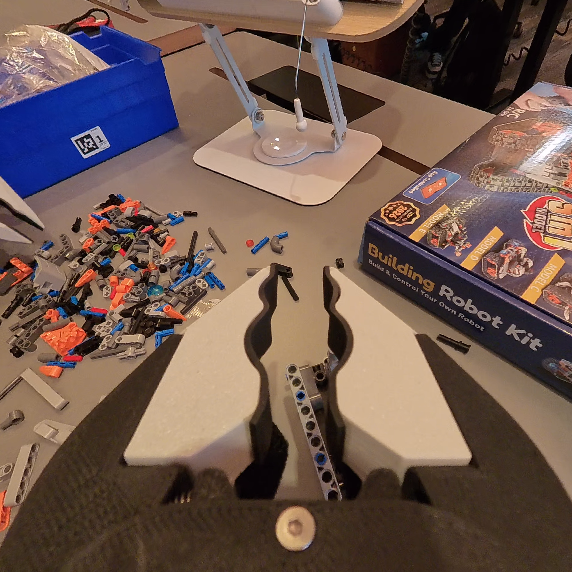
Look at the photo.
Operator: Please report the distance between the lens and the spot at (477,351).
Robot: approximately 24.6 cm
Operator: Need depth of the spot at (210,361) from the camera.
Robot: approximately 8.4 cm
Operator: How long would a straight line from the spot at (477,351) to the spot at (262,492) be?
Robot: approximately 18.6 cm
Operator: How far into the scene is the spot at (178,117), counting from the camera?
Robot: approximately 57.3 cm
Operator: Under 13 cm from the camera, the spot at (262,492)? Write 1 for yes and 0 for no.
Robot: 0
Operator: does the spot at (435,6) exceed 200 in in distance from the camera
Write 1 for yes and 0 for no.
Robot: 0
